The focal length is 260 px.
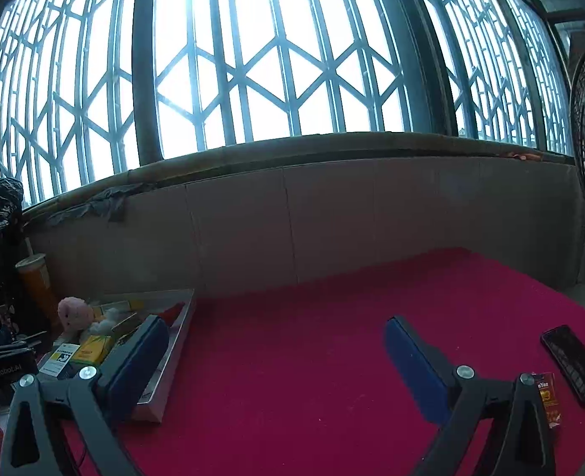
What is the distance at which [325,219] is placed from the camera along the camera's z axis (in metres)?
0.552

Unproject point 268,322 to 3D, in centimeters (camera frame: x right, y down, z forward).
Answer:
(-4.2, 14.7, 43.6)

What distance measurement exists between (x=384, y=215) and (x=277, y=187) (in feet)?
0.845

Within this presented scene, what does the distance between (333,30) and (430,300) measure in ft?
2.747

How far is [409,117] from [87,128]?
3.524 ft

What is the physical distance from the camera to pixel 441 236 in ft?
2.061

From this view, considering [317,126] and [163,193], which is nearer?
[163,193]

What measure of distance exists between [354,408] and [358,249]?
0.388 metres

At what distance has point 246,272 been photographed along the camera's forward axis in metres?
0.545

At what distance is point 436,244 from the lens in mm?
630

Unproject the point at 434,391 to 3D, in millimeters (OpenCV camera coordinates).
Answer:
(48, 50, 65)

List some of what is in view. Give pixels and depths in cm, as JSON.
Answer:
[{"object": "diamond-patterned metal grille", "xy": [262, 61], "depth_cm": 64.2}]

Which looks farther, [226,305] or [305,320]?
[226,305]

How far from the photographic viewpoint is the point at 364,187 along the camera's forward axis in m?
0.552

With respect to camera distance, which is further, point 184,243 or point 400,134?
point 400,134

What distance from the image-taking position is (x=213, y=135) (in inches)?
24.96

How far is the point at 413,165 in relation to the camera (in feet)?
1.849

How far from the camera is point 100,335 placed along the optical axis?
32.0cm
